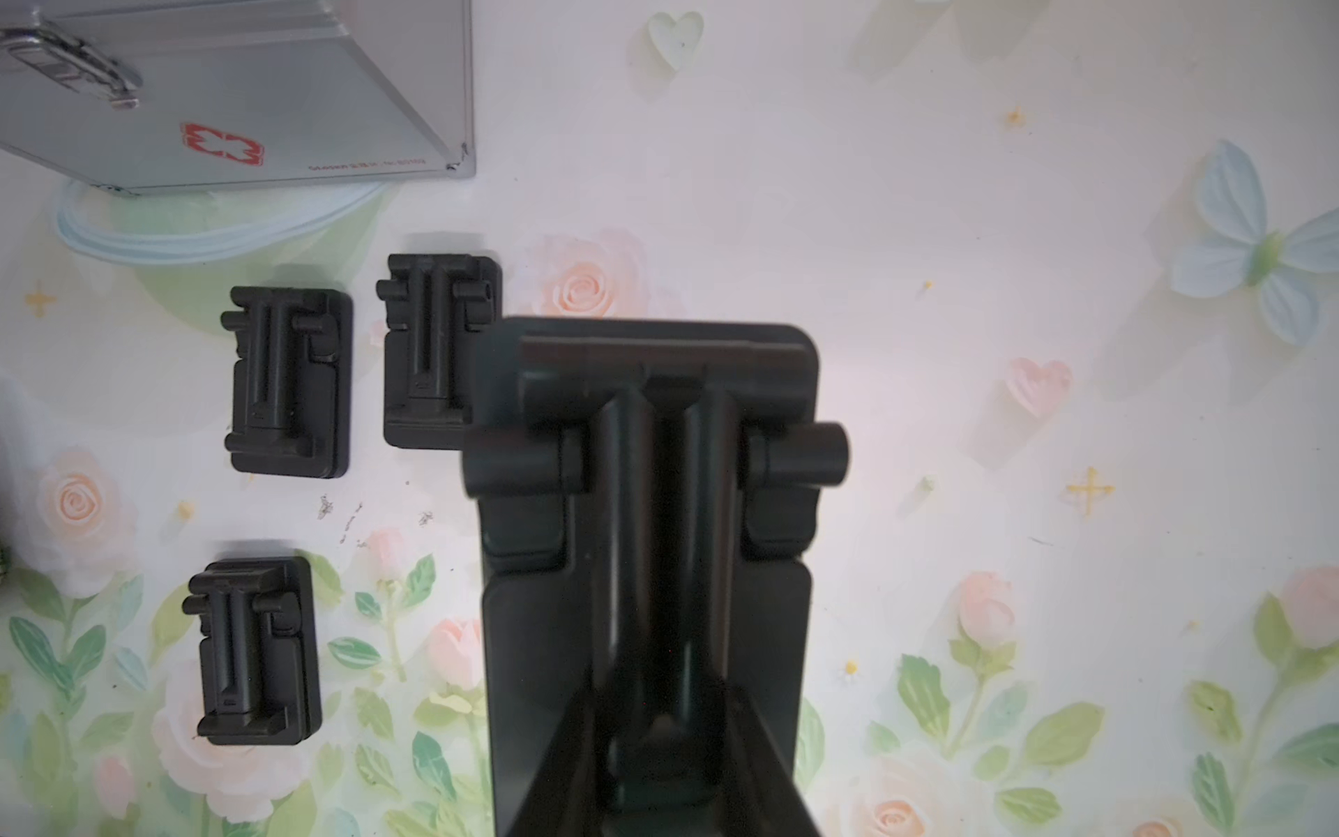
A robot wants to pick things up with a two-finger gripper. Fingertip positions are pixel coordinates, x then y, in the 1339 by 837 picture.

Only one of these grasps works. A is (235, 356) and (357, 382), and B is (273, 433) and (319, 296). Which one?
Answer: A

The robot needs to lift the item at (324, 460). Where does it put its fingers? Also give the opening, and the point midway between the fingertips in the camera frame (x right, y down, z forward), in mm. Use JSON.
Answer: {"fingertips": [[231, 382], [359, 393]], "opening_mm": 90, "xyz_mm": [-238, -30, 308]}

